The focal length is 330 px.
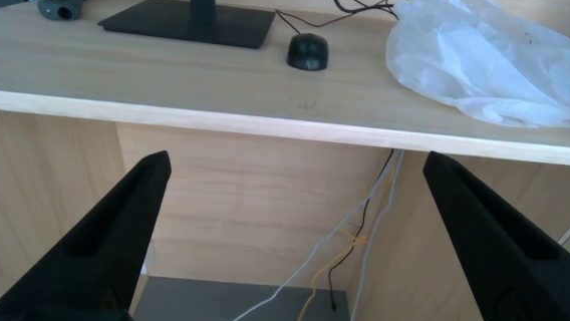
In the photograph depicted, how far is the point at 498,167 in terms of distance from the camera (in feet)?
1.722

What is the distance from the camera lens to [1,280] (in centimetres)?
52.0

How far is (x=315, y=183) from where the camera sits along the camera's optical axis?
929 millimetres

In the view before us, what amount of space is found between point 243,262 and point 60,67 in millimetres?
891

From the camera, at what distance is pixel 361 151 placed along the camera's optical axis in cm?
87.0

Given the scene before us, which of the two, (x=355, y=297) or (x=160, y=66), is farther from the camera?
(x=355, y=297)

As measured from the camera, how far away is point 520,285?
79mm

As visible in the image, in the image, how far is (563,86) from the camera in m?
0.304

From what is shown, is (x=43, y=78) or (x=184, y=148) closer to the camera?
(x=43, y=78)

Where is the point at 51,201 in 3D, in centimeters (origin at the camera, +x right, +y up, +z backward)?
(-46.2, -8.0, -62.9)

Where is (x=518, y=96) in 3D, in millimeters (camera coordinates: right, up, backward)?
(229, 62, -331)

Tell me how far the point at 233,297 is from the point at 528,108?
103.8 cm

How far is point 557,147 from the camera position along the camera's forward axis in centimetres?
32.1

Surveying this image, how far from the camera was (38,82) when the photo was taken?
32.7 centimetres

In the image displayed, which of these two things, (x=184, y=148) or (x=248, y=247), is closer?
(x=184, y=148)

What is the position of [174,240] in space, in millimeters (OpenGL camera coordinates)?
(-368, -264, -1064)

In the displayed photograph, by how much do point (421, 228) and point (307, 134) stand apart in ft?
1.733

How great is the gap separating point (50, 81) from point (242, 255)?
871 millimetres

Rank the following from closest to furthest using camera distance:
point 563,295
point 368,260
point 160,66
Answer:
point 563,295, point 160,66, point 368,260

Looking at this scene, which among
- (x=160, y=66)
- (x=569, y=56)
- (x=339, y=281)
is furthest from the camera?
(x=339, y=281)

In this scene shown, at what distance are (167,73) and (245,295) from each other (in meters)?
0.953

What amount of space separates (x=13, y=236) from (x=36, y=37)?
346 mm

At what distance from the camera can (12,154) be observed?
0.523 meters
